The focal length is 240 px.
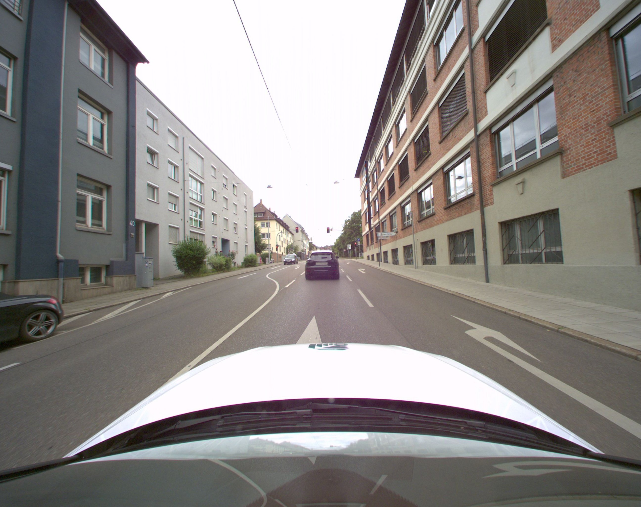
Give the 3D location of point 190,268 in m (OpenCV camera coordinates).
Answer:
(-10.53, 1.29, 18.73)

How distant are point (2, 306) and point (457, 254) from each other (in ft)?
49.6

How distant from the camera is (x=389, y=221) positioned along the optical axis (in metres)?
25.1

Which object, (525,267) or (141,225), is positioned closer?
(525,267)

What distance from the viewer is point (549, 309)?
5.58 m

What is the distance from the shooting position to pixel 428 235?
15.4 m

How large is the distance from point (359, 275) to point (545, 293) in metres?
9.63

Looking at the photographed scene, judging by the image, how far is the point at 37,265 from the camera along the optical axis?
8.48 m

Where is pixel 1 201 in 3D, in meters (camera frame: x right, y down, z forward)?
(-12.15, -1.88, 8.99)

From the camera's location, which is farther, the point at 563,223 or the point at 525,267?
the point at 525,267

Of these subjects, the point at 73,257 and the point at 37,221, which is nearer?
the point at 37,221

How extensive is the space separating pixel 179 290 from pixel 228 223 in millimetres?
20215

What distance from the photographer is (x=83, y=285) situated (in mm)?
10408

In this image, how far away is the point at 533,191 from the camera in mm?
7471

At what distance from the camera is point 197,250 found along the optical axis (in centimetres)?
1892

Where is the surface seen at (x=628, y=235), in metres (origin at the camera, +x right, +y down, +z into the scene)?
(6.57, -0.35, 5.19)

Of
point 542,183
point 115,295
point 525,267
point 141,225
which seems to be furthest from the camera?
point 141,225

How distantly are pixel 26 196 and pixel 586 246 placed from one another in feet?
56.3

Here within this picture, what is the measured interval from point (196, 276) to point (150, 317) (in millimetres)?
13355

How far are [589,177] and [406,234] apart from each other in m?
14.0

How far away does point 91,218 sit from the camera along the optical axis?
11.0m

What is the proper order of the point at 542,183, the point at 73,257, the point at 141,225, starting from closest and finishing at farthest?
the point at 542,183 < the point at 73,257 < the point at 141,225

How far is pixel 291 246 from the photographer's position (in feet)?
254
